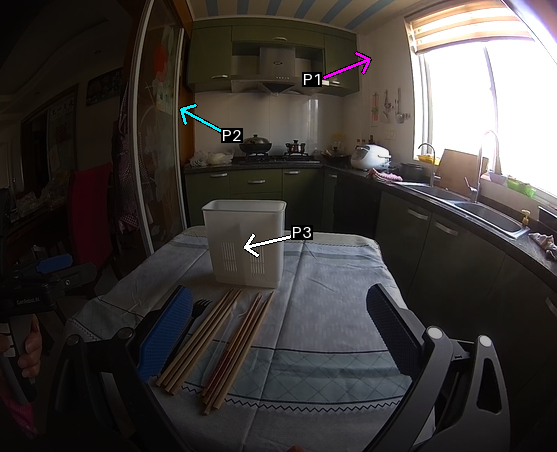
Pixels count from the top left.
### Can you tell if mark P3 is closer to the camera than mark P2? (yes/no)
yes

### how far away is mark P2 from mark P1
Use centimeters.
Straight line: 193.3 centimeters.

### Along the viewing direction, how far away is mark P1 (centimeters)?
Approximately 153.1 centimeters.

